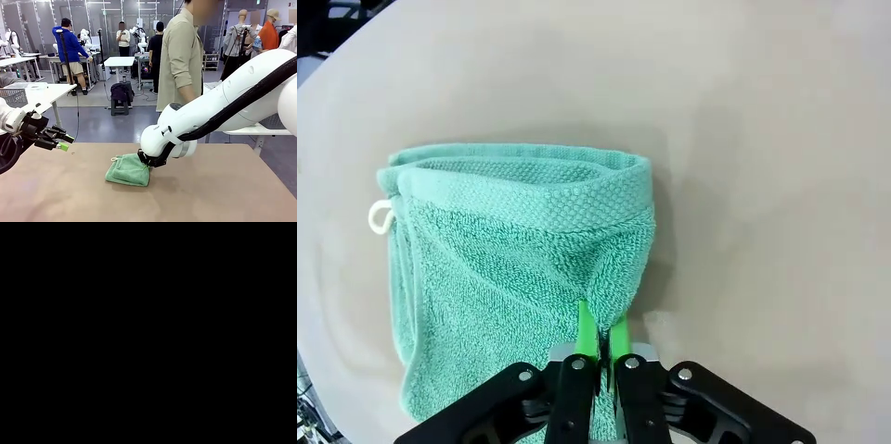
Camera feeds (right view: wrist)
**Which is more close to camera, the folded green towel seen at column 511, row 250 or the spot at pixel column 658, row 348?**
That would be the folded green towel seen at column 511, row 250.

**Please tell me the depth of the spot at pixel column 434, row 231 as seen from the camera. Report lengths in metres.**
It's roughly 0.160 metres from the lens.

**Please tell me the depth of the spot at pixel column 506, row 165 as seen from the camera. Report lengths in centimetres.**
The spot at pixel column 506, row 165 sits about 15.5 centimetres away.

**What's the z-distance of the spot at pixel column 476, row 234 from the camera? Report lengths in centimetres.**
Somewhere near 14.6 centimetres.

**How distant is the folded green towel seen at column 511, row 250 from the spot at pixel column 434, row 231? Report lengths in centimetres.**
5.1 centimetres

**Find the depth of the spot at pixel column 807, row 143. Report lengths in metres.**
Depth: 0.121 metres.

